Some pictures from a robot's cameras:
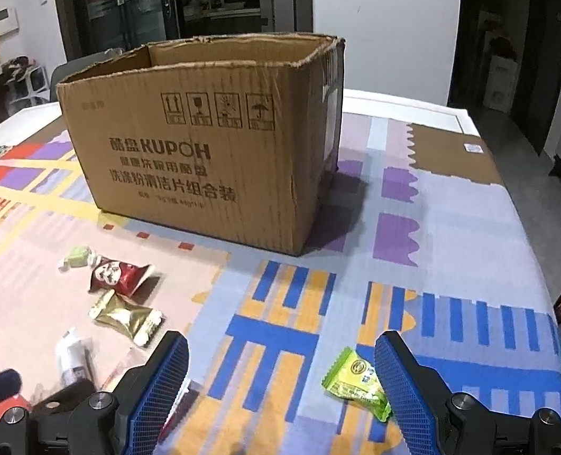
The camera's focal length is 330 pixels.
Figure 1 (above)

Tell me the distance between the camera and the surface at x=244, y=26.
116.7 inches or so.
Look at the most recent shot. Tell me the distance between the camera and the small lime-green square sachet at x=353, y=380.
Somewhere near 6.7 inches.
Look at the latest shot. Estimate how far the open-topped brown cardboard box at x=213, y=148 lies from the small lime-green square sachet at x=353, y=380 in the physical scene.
I get 6.7 inches.
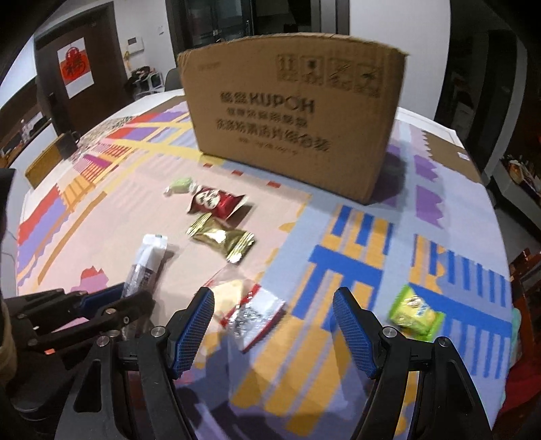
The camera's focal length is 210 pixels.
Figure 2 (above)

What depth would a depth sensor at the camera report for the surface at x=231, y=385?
The depth is 4.2 inches.
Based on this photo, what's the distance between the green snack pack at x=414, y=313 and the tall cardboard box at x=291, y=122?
Looks like 7.2 inches.
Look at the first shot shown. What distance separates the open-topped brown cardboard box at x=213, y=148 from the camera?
About 8.4 inches.
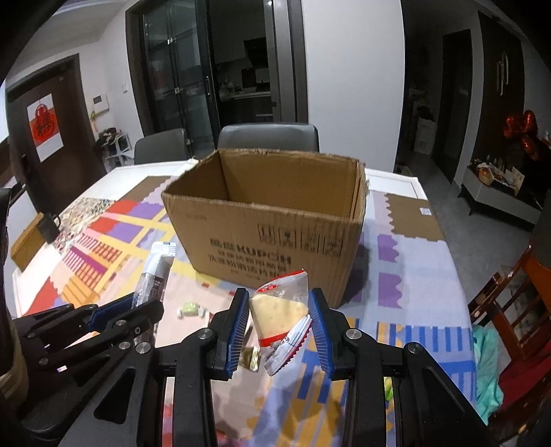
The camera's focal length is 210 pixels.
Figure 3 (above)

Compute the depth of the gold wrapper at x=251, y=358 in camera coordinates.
It's about 8.7 inches away.
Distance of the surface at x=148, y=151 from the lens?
I'd estimate 34.2 inches.
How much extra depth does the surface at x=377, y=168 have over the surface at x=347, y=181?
By about 38.7 inches.
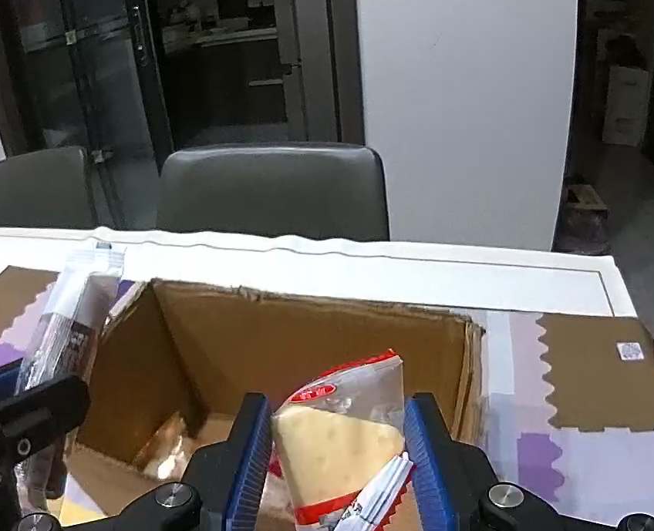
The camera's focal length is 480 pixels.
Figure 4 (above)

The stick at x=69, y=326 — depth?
Roughly 5.7 inches from the viewpoint.
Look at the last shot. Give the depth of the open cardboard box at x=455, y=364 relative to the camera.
About 11.5 inches from the camera.
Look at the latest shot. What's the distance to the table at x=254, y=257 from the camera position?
About 25.3 inches from the camera.
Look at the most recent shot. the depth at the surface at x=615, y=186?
I'd estimate 93.3 inches.
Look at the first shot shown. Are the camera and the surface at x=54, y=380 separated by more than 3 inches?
yep
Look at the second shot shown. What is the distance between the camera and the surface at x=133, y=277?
5.6 inches, roughly.
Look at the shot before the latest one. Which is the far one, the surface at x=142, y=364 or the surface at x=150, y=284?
Farther: the surface at x=150, y=284
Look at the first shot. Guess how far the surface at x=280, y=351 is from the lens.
Looks like 7.8 inches.
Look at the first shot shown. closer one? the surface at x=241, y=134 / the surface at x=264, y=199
That would be the surface at x=241, y=134.
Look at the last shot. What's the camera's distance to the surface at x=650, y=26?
95.5 inches or so.
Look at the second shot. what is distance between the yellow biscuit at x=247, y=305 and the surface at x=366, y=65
About 7.2 inches, straight-line.
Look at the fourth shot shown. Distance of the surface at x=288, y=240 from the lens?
The surface at x=288, y=240 sits about 26.3 inches away.
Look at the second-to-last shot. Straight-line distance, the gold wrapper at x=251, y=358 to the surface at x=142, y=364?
About 7.6 inches.
